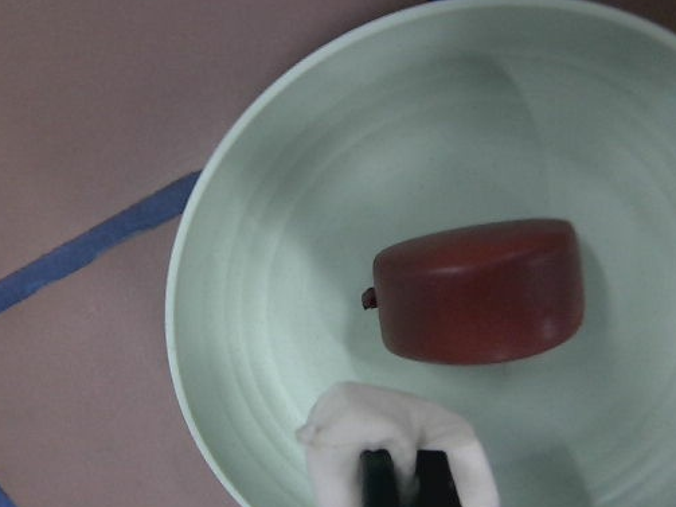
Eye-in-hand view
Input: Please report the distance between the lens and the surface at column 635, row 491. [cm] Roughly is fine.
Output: 22 cm
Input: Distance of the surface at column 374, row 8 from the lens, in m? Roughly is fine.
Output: 0.20 m
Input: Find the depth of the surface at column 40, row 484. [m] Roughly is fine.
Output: 0.26 m
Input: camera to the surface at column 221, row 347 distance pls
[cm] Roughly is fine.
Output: 22 cm
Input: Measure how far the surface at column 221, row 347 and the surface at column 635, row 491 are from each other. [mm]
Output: 158 mm
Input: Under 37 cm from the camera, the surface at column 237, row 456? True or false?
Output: true
